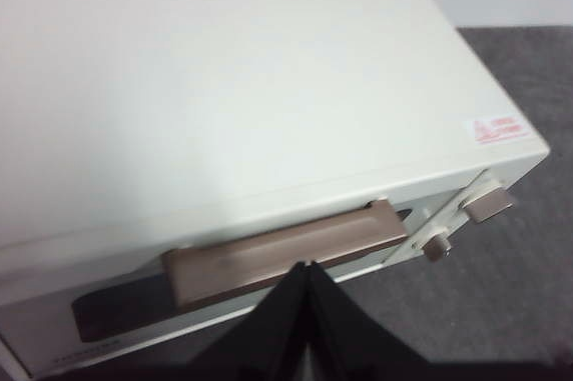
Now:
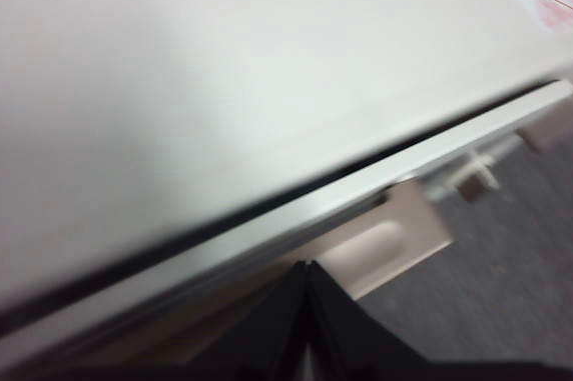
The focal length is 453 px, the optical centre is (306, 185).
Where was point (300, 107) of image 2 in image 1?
[338, 164]
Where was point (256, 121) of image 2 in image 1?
[315, 168]
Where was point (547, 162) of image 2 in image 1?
[493, 248]
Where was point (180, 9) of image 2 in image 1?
[278, 104]
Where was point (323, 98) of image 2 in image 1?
[351, 161]
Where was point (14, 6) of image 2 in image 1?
[194, 90]
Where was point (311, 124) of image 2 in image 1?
[344, 174]
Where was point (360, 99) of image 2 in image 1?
[370, 165]
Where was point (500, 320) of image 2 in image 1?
hidden
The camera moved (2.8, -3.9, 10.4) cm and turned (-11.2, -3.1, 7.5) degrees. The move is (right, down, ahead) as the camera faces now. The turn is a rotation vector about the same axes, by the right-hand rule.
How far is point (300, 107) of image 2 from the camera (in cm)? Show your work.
Match in image 1: (338, 164)
Lens distortion: small
Without the rotation = (338, 164) rotated by (11.2, 3.1, -7.5) degrees = (355, 67)
Parallax in x = 355 − 300 = 55 px
Pixels from centre = 355 − 306 = 49 px
Depth = (focal length × move right − pixels from centre × move ahead) ÷ parallax = (453 × 2.8 − 49 × 10.4) ÷ 55 = (1268.4 − 509.6) ÷ 55 = 758.8 ÷ 55 = 13.8 cm
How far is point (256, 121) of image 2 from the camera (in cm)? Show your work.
Match in image 1: (315, 168)
Lens distortion: small
Without the rotation = (315, 168) rotated by (11.2, 3.1, -7.5) degrees = (332, 75)
Parallax in x = 332 − 256 = 76 px
Pixels from centre = 332 − 306 = 26 px
Depth = (focal length × move right − pixels from centre × move ahead) ÷ parallax = (453 × 2.8 − 26 × 10.4) ÷ 76 = (1268.4 − 270.4) ÷ 76 = 998 ÷ 76 = 13.1 cm
